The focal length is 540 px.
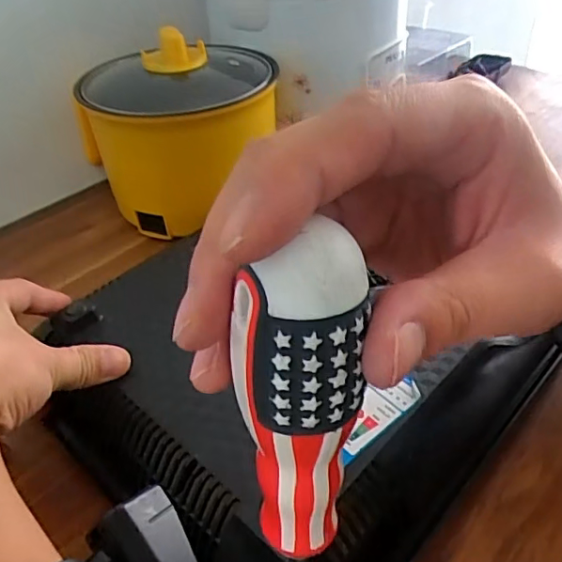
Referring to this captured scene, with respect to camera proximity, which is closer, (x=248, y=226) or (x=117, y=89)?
(x=248, y=226)

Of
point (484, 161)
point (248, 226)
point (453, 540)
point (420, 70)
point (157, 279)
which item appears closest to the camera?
point (248, 226)

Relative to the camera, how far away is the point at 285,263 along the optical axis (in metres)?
0.117

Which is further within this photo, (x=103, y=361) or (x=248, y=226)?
(x=103, y=361)

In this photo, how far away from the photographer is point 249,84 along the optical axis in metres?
0.490

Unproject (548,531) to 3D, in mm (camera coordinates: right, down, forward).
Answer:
(136, 127, 276)

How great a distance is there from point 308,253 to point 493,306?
0.183 ft

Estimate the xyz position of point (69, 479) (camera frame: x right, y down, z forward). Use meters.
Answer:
(-0.124, 0.117, 0.319)

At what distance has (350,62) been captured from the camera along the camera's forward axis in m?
0.586

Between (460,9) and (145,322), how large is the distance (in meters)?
1.021

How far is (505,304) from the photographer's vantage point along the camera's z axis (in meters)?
0.142

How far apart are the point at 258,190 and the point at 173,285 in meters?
0.265

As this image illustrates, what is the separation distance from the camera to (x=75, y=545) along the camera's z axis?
11.50 inches

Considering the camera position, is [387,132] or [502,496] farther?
[502,496]

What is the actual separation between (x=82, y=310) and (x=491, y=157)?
273 mm

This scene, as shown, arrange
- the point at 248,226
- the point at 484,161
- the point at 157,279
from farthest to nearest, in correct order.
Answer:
the point at 157,279 > the point at 484,161 > the point at 248,226

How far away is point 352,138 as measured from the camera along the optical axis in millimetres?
117

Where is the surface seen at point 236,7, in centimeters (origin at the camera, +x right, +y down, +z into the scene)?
(-4.3, -26.6, 52.9)

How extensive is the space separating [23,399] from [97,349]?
7.5 centimetres

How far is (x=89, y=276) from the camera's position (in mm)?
483

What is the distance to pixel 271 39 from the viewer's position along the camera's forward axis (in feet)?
1.768

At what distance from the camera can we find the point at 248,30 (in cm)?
54.0

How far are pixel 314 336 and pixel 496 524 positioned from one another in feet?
0.727
